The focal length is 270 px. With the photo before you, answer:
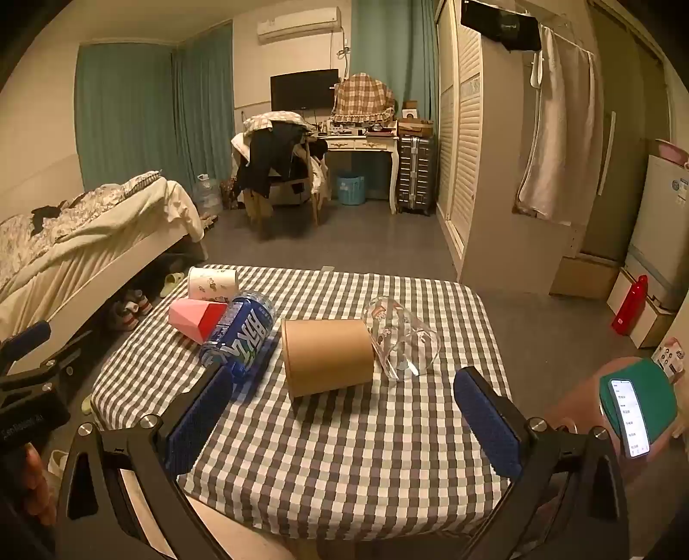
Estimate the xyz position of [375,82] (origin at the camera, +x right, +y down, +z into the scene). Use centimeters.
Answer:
(30.0, -197.2, 196.7)

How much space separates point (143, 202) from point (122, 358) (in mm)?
1154

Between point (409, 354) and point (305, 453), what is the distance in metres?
0.180

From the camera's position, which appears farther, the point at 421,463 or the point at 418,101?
the point at 418,101

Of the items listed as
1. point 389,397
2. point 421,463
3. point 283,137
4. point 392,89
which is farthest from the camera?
point 392,89

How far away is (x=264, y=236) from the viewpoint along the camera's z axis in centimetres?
198.8

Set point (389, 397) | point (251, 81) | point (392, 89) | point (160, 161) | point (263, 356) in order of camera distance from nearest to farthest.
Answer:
point (389, 397) → point (263, 356) → point (392, 89) → point (251, 81) → point (160, 161)

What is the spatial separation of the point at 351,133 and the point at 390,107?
0.508m

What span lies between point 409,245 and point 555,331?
3.691 ft

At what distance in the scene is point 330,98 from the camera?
215.9cm

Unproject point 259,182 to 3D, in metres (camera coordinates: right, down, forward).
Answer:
(-0.572, -0.721, 1.624)

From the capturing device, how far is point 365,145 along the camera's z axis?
6.704 feet

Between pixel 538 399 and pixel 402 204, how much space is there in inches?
77.94

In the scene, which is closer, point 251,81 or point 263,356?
point 263,356

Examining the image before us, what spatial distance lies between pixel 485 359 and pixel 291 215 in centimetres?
231.8

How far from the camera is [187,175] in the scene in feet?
9.879

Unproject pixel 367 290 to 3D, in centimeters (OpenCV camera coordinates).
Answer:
(4.0, 0.2, 45.5)

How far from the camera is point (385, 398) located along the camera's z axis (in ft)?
0.912

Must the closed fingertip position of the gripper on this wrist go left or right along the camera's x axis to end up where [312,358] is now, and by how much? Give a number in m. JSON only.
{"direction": "left", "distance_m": 0.031}

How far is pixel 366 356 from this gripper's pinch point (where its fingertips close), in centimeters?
13.3

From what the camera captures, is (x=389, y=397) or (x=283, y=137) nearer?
(x=389, y=397)

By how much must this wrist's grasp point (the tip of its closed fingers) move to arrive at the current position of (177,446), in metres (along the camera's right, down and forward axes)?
(-0.051, 0.011, -0.072)

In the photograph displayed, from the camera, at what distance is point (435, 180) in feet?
7.245

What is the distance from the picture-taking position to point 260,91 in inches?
88.50

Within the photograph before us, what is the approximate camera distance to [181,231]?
4.599ft

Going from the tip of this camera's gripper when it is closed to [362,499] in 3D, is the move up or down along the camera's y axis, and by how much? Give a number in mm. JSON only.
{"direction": "down", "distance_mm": 150}

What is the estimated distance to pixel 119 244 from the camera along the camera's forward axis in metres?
0.945
